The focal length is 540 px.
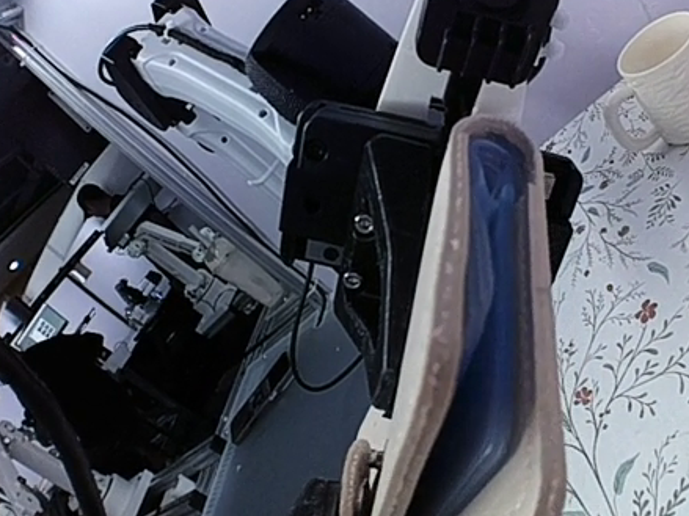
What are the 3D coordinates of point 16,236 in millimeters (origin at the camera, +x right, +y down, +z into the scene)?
(-3413, -178, 4855)

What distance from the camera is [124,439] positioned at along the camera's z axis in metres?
3.036

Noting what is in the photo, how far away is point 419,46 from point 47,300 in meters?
4.004

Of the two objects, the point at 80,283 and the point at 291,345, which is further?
the point at 80,283

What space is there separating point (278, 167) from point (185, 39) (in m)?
0.150

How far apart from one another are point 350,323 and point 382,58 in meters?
0.132

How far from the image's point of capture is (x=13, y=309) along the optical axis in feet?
10.856

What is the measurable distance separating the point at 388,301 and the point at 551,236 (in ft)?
0.289

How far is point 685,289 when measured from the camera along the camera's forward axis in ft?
1.064

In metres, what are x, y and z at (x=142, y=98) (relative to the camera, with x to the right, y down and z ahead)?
(-0.172, -0.132, 0.415)

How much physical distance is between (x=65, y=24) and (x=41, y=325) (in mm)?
3208

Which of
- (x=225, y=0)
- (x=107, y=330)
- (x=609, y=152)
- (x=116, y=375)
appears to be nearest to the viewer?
(x=609, y=152)

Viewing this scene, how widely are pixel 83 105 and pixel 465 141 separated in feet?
2.739

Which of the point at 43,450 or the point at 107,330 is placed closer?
the point at 43,450

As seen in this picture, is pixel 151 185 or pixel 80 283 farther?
pixel 80 283

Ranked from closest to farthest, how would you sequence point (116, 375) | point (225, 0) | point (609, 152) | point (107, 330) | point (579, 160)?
point (609, 152) → point (579, 160) → point (225, 0) → point (116, 375) → point (107, 330)

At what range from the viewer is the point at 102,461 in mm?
2826

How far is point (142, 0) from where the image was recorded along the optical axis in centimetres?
67.5

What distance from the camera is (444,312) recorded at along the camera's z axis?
57 millimetres

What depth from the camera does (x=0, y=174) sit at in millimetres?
4567

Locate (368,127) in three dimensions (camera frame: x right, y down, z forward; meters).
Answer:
(0.007, -0.040, 0.163)

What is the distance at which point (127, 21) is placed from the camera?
2.278 feet

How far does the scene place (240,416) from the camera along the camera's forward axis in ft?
2.779
